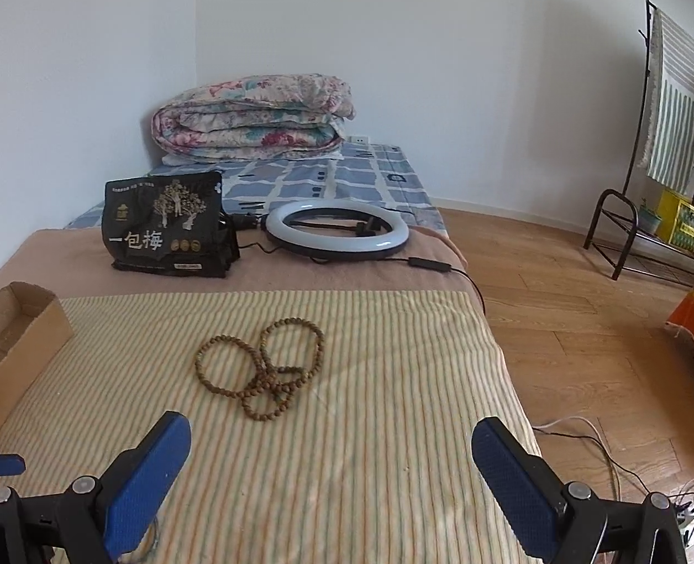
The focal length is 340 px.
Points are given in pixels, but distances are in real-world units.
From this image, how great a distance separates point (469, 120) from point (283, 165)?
3.245 ft

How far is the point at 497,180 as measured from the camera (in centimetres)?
163.5

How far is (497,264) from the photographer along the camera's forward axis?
4.203 ft

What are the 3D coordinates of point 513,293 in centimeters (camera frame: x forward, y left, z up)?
(110.4, -58.6, -3.1)

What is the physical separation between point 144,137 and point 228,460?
127.9cm

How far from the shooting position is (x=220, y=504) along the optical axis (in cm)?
20.8

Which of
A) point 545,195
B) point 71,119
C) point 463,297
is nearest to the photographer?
point 463,297

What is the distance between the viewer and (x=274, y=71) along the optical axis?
1.37m

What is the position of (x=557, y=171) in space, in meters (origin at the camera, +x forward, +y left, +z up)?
(1.551, -1.160, 0.635)

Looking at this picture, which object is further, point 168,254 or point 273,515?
point 168,254

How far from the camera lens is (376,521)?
20.8 cm

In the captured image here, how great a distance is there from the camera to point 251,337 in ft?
1.21

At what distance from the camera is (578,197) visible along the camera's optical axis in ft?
5.29

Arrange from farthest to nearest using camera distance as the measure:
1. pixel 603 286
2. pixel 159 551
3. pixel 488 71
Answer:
1. pixel 488 71
2. pixel 603 286
3. pixel 159 551

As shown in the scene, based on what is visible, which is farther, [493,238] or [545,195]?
[545,195]

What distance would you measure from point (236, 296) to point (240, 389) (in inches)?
6.09

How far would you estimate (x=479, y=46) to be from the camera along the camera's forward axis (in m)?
1.26

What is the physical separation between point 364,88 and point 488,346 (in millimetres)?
1445

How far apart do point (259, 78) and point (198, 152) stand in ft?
1.15

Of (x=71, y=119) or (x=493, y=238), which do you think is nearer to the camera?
(x=71, y=119)

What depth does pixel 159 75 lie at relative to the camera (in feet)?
3.45

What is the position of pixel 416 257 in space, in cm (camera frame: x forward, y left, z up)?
(53.2, -11.0, 4.0)

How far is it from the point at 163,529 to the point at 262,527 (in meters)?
0.08
